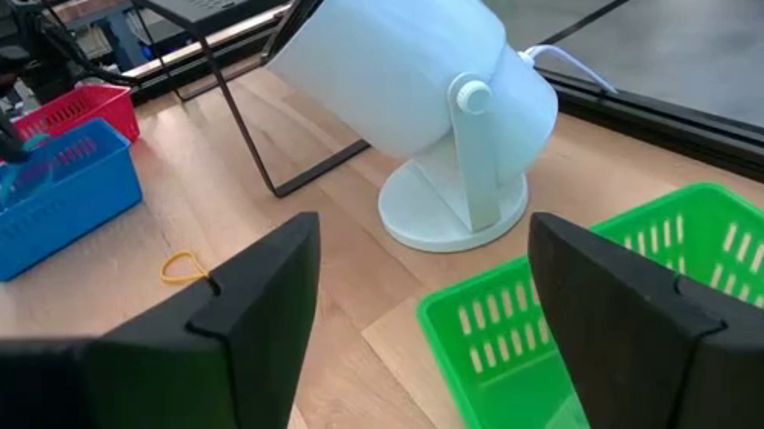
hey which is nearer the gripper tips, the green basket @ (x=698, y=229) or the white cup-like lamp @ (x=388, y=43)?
the white cup-like lamp
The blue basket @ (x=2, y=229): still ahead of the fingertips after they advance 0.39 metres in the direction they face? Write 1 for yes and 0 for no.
0
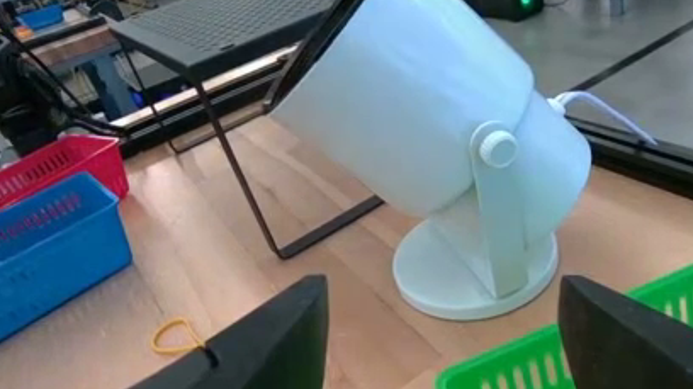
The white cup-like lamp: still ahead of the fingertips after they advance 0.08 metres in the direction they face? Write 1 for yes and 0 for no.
1
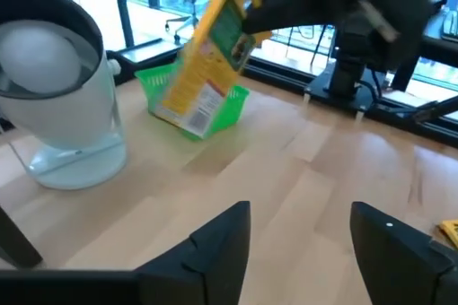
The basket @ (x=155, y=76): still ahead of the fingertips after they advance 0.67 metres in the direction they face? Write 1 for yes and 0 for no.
0
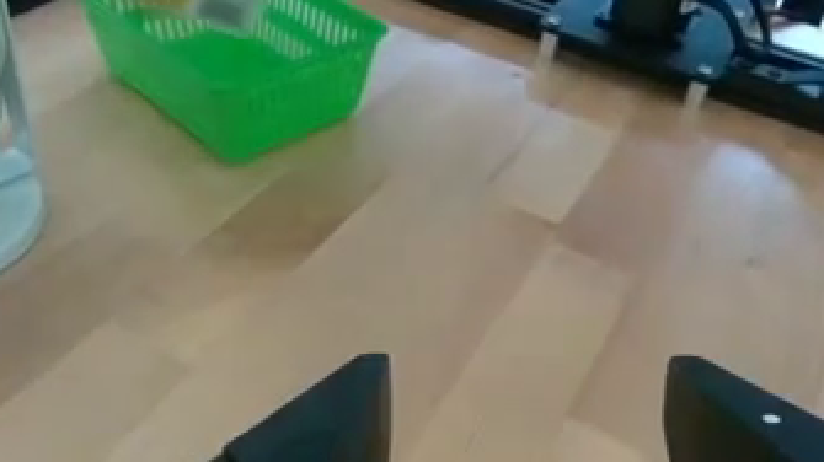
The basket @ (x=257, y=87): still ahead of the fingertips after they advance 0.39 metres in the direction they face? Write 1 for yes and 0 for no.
0
